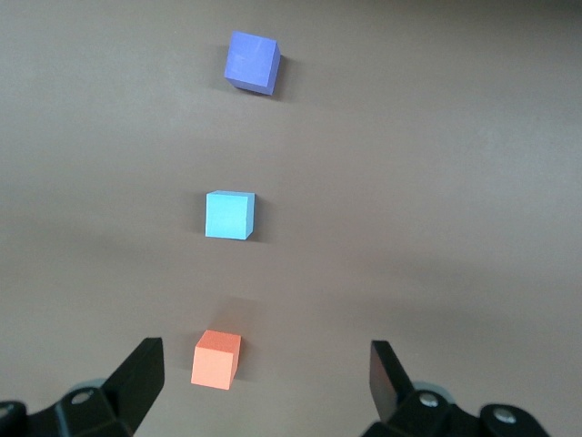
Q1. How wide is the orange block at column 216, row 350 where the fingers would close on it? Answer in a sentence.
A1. The true width of the orange block at column 216, row 350 is 6.9 centimeters.

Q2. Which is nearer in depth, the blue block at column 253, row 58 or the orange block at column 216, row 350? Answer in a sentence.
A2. The nearer to the camera, of the blue block at column 253, row 58 and the orange block at column 216, row 350, is the blue block.

